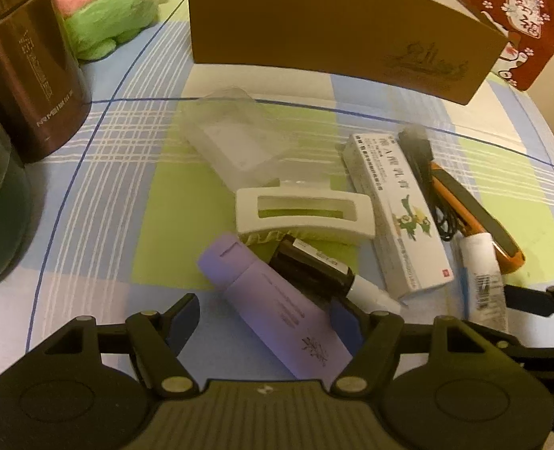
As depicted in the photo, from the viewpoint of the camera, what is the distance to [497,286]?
0.171 metres

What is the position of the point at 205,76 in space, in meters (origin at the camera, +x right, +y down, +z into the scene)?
(-0.070, -0.148, 0.263)

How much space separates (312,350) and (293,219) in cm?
7.5

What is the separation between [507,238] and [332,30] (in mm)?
247

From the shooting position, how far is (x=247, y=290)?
0.495 ft

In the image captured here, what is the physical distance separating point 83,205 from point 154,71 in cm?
16.5

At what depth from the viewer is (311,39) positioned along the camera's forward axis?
0.813 ft

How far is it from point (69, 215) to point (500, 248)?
0.339 m

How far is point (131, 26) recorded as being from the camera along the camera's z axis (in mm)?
265

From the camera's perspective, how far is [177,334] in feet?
0.339

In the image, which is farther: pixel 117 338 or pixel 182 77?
pixel 182 77

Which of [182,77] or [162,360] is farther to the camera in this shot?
[182,77]

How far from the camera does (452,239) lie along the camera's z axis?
0.696 feet

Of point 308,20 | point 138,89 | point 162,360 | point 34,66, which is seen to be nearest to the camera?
point 162,360

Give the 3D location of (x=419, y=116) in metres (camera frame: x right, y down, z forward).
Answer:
(0.154, -0.116, 0.277)

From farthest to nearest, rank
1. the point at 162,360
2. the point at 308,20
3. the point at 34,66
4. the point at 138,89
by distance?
1. the point at 138,89
2. the point at 308,20
3. the point at 34,66
4. the point at 162,360

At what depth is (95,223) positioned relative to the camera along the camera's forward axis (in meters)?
0.181

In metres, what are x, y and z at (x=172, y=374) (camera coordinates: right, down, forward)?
(-0.025, 0.036, 0.062)

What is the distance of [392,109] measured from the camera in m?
0.275

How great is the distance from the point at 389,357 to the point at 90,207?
209 mm

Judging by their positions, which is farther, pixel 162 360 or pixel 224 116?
pixel 224 116

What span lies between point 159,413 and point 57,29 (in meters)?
0.260

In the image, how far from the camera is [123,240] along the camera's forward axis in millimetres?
179
